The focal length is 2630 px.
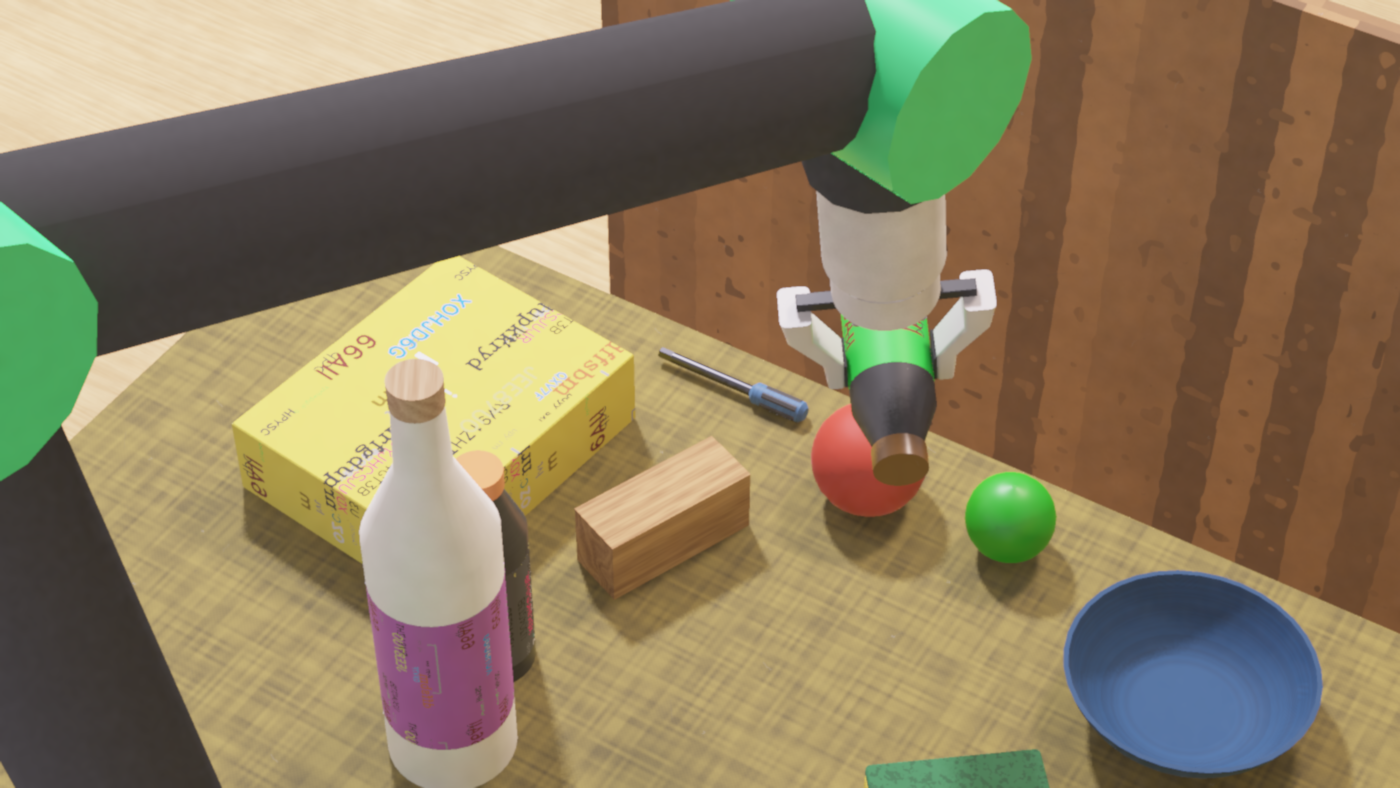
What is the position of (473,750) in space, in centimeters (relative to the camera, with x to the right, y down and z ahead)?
(-12.9, 20.4, 150.2)

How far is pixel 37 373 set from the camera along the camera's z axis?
2.863 feet

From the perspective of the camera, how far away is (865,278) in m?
1.326

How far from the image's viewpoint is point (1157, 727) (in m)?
1.553

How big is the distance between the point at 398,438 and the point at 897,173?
1.024 ft

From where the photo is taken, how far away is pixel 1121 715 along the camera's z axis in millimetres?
1558

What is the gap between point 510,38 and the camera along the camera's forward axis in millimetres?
3051

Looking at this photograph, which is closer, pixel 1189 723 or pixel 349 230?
pixel 349 230

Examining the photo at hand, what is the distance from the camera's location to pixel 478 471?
4.849ft

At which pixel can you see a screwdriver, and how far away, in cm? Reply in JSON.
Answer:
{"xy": [755, 392], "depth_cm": 173.3}

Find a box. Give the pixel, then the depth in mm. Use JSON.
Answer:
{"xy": [494, 392], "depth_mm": 1668}

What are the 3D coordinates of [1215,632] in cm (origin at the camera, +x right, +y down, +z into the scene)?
(31.1, 14.4, 159.0)

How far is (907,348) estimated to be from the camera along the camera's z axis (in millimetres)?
1418

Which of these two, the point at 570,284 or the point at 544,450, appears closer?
the point at 544,450

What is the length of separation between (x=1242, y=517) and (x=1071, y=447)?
15.3 cm

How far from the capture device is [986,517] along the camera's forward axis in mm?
1614

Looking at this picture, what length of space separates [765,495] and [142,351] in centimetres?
117.9

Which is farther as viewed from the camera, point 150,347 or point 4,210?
point 150,347

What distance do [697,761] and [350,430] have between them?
308mm
